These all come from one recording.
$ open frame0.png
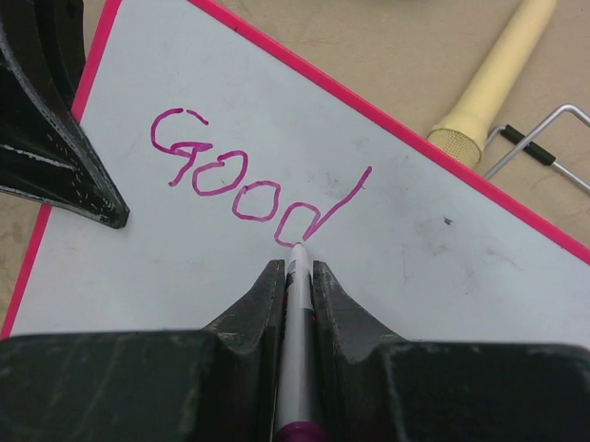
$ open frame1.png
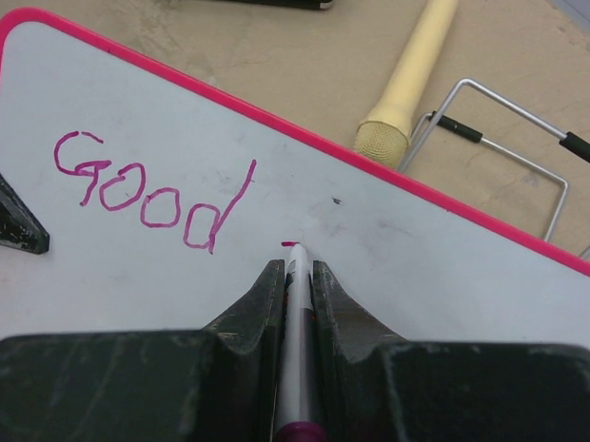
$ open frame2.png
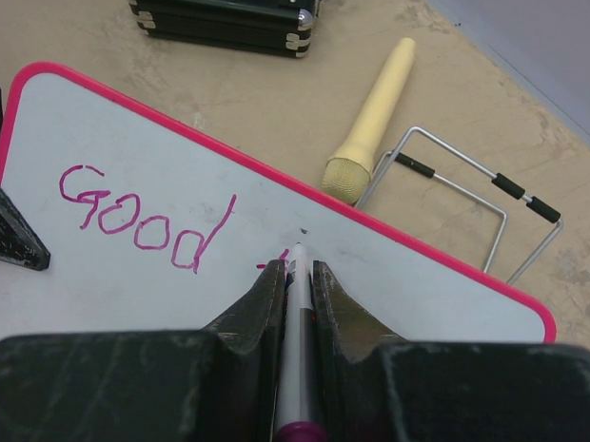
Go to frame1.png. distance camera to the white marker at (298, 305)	11.5 cm
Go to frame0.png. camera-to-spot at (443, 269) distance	17.4 cm
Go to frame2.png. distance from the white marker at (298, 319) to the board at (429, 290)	12.6 cm
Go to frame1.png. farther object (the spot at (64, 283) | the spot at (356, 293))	The spot at (64, 283)
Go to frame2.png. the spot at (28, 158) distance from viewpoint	22.3 cm
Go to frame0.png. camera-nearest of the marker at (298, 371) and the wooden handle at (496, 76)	The marker
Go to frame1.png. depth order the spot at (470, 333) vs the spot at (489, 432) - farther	The spot at (470, 333)
